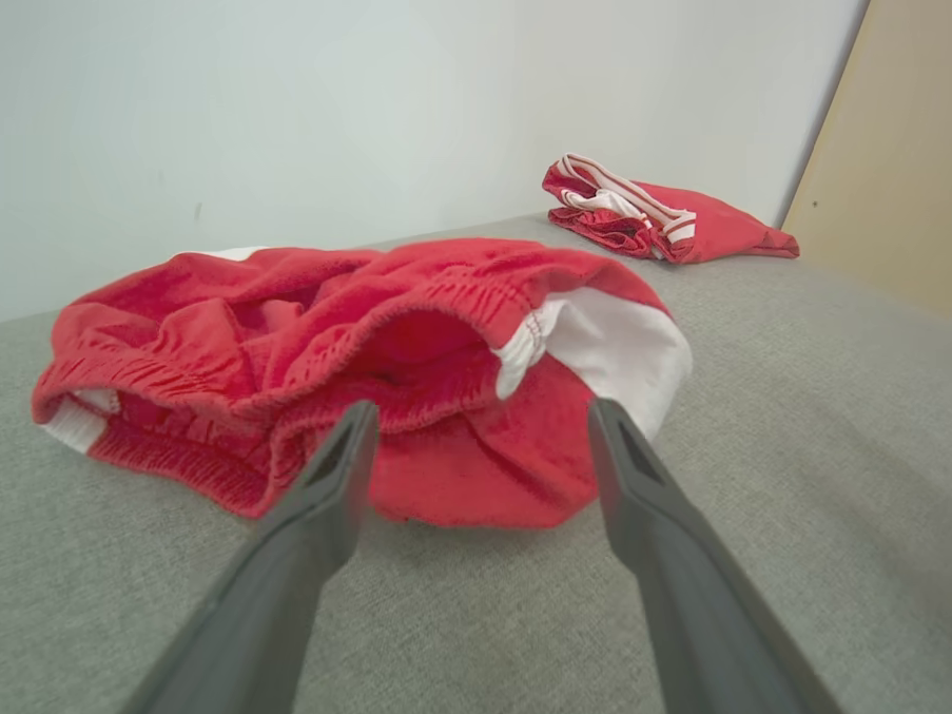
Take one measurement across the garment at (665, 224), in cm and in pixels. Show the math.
Real size ≈ 21.2 cm
Opposite edges: (543, 187), (761, 254)
Size in the image = sqrt((761 - 543)^2 + (254 - 187)^2) = 228 px
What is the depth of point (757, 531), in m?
0.209
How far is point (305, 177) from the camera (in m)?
0.513
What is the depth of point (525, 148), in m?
0.659
